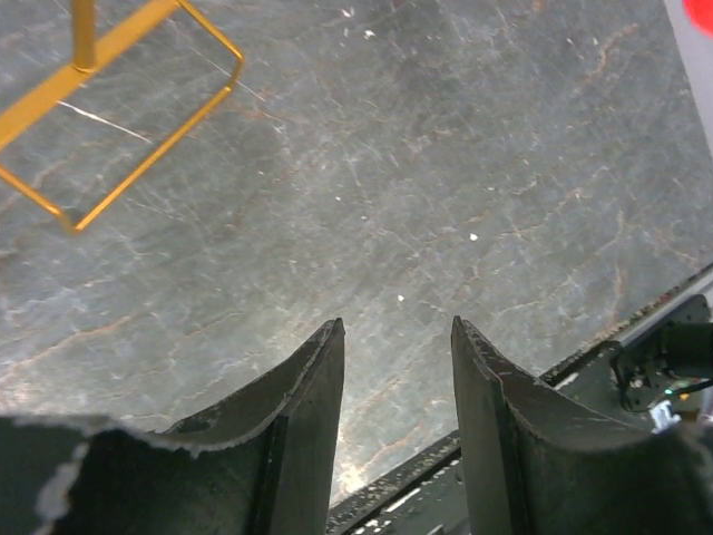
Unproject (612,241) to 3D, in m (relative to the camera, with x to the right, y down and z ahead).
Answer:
(0.294, -0.030, 0.526)

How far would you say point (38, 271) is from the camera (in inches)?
12.08

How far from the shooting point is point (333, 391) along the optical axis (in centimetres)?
12.0

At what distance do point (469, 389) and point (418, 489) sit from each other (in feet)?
1.060

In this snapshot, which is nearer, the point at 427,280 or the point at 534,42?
the point at 427,280

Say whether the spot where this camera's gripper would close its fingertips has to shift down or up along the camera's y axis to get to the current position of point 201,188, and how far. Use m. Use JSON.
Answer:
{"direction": "up", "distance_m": 0.074}

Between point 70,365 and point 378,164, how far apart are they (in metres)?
0.262

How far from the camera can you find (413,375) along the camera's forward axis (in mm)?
401

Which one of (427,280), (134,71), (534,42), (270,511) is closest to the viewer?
(270,511)

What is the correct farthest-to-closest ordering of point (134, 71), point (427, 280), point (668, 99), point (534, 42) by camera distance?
point (668, 99), point (534, 42), point (427, 280), point (134, 71)

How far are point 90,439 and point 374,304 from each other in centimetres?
36.1

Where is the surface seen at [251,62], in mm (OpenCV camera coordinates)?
(-79, -156, 377)

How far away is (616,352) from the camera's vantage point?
19.80 inches

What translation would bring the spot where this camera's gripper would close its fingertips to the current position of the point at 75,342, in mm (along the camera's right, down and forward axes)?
(-183, 27, 161)

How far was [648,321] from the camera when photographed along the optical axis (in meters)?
0.531

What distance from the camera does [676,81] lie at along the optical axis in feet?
2.043

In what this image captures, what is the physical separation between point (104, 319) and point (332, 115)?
22.5cm

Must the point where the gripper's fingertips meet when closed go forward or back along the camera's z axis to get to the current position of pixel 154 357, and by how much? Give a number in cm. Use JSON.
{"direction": "forward", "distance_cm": 17.7}

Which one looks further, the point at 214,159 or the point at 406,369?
the point at 406,369

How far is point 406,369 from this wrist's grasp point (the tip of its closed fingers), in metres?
0.260

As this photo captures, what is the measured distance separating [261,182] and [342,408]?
0.182 meters

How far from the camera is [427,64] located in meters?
0.447

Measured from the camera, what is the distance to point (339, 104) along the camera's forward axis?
0.404 m

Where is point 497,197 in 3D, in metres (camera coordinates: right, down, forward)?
(0.139, -0.068, 0.462)

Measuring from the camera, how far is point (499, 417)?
7.5 cm

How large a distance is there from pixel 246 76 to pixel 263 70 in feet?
0.047

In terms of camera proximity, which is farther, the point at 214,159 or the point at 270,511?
the point at 214,159
